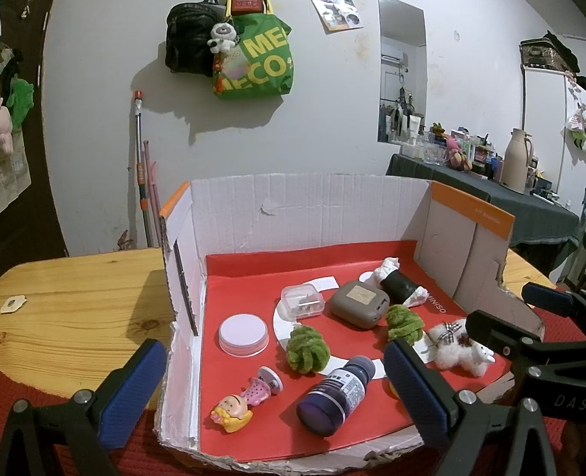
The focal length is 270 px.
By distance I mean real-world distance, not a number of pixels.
Pixel (x=324, y=257) and pixel (x=413, y=378) are 21.2 centimetres apart.
Pixel (x=387, y=471) and pixel (x=298, y=46) are 134.3 centimetres apart.
Pixel (x=261, y=273) and pixel (x=161, y=308) are 11.1 centimetres apart.
